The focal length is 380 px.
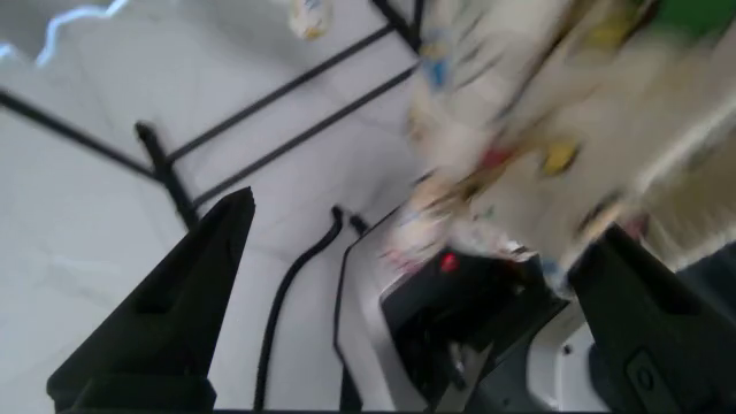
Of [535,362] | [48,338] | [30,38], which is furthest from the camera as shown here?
[30,38]

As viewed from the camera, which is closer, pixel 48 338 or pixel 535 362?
pixel 535 362

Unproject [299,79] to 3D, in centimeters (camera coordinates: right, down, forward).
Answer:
(-16.8, -34.4, 96.8)

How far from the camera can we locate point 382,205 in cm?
88.2

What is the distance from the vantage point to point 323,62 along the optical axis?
97.8 centimetres

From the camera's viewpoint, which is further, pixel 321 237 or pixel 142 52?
pixel 142 52

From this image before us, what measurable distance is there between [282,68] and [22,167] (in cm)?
71.0

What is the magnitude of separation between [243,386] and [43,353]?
458mm

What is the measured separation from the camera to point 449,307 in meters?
0.601

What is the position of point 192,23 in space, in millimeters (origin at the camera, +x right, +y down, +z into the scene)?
(-476, -524, 1024)

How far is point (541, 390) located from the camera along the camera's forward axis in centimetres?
29.5

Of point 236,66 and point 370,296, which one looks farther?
point 236,66

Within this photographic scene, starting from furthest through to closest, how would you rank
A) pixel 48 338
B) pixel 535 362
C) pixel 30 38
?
pixel 30 38 → pixel 48 338 → pixel 535 362

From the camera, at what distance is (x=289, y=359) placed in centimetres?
80.5

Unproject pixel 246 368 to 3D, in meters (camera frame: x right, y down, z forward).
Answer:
(-0.253, 0.338, 0.800)

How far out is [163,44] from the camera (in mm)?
1012

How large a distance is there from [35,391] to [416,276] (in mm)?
867

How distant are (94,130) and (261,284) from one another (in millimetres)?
614

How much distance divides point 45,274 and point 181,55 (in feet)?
2.095

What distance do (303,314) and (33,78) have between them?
0.981 metres

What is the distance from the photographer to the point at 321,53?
0.986 metres

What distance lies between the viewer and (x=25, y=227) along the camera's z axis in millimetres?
900

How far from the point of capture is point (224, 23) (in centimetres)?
102.1
